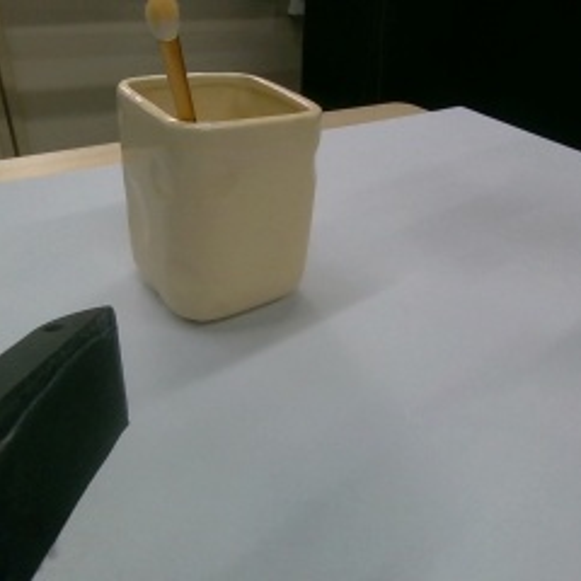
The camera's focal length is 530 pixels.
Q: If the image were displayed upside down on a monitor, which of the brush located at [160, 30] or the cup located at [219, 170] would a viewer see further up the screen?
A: The cup.
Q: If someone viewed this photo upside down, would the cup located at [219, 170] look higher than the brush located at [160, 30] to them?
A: Yes.
